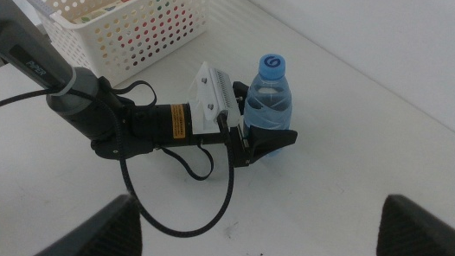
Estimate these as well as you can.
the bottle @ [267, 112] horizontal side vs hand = Right
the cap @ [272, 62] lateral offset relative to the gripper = Right: 30 millimeters
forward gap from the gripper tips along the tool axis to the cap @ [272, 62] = 346 millimeters
